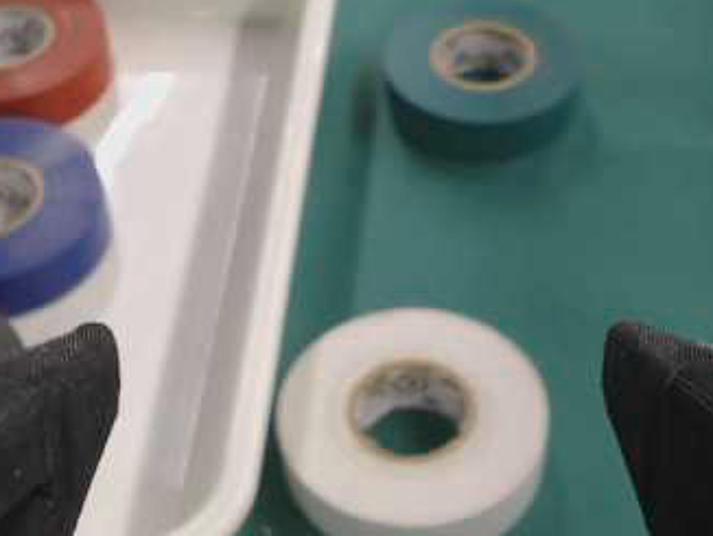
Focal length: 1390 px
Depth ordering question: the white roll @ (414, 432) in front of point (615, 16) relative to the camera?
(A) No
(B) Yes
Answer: B
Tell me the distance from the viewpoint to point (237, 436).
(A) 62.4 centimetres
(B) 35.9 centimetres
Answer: B
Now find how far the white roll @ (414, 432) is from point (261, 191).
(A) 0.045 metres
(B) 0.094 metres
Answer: B
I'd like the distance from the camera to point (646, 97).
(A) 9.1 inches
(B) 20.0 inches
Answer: B
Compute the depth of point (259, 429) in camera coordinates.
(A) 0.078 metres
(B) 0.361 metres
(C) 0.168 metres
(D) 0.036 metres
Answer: B
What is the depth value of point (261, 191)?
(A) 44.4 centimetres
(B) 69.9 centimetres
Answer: A
